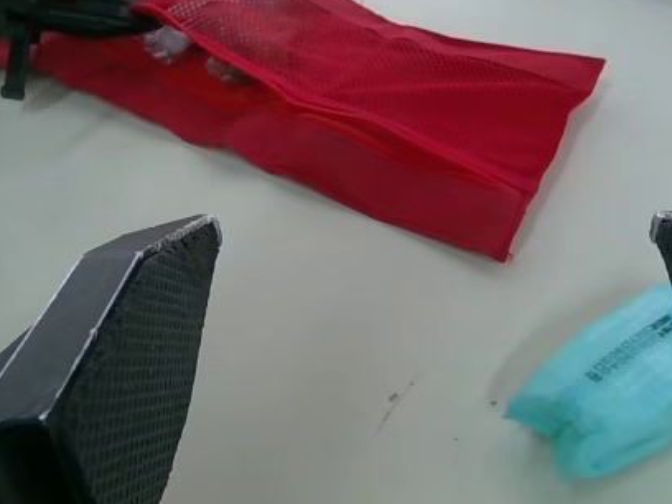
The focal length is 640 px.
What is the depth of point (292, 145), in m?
0.355
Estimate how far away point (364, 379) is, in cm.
25.6
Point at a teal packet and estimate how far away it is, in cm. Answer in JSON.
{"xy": [616, 397], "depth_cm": 22.3}
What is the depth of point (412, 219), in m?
0.318
